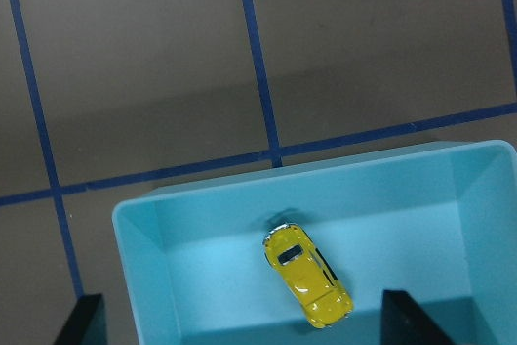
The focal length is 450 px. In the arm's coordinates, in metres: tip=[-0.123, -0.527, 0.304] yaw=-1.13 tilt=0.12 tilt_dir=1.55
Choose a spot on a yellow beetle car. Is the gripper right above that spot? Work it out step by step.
Yellow beetle car: at (293, 253)
Where the gripper would land: (251, 183)
Offset right in the image ≈ 0.038 m
Offset up in the image ≈ -0.062 m
Image right, in the arm's axes = (cos(yaw), sin(yaw)) = (cos(-1.13), sin(-1.13)) = (0.427, -0.904)
Image up, in the arm's axes = (-sin(yaw), cos(yaw)) = (0.904, 0.427)
Move = offset right × image right + offset up × image up = 0.038 × (0.427, -0.904) + (-0.062) × (0.904, 0.427) = (-0.040, -0.061) m
New position = tip + move = (-0.123, -0.527) + (-0.040, -0.061) = (-0.163, -0.588) m
Distance to move = √((-0.040)² + (-0.061)²) = 0.073 m
Lined up (within 0.02 m)? 0.073 ≥ 0.02, so no
